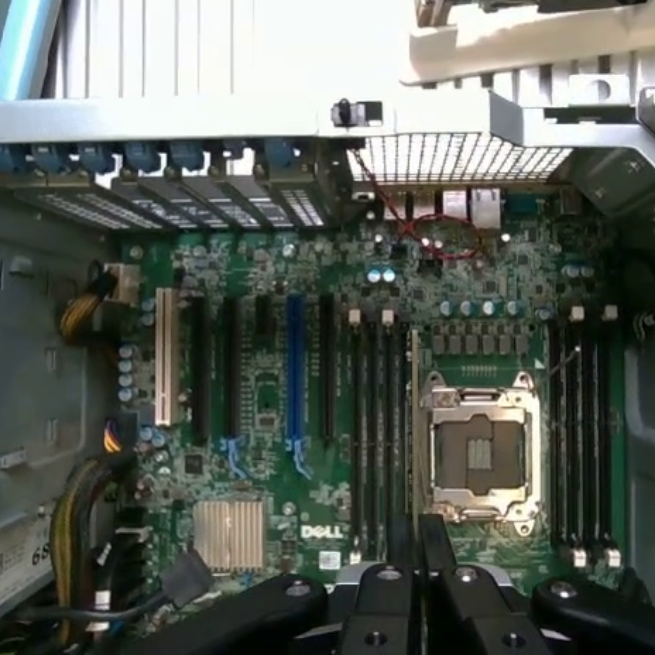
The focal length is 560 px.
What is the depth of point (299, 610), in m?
0.095
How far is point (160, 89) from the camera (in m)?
0.385
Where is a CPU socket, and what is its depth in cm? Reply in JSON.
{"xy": [483, 429], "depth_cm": 35.0}
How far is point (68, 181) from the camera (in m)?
0.253
